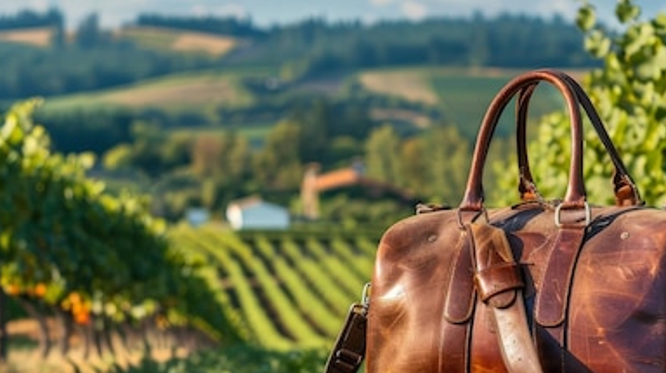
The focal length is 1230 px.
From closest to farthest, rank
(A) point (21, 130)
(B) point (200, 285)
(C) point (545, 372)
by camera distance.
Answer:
(C) point (545, 372) → (A) point (21, 130) → (B) point (200, 285)

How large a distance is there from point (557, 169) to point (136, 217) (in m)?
15.8

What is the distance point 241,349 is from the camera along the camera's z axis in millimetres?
15807

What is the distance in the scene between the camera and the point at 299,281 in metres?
67.0

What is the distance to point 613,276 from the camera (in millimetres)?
3739

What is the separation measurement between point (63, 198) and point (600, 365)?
15970mm

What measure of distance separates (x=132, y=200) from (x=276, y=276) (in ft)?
146

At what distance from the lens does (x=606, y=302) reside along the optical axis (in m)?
3.72

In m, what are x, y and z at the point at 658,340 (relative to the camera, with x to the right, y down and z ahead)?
(0.97, 0.46, 3.64)

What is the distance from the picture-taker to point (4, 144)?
49.5 feet

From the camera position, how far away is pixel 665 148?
726 cm

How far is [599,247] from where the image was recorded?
3.83 metres

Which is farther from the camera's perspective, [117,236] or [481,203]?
[117,236]

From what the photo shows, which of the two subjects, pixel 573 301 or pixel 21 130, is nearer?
pixel 573 301

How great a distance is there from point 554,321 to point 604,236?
0.32 metres

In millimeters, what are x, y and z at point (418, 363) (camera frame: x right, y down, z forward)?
(285, 587, 4064)

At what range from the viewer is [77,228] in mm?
19390

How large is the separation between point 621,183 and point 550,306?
656 millimetres

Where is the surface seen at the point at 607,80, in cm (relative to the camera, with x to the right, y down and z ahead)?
(185, -71, 824)

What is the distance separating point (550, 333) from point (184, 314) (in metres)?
27.6

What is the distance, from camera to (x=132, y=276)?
80.5ft

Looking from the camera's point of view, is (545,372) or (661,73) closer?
(545,372)

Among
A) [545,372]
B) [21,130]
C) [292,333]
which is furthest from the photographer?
[292,333]
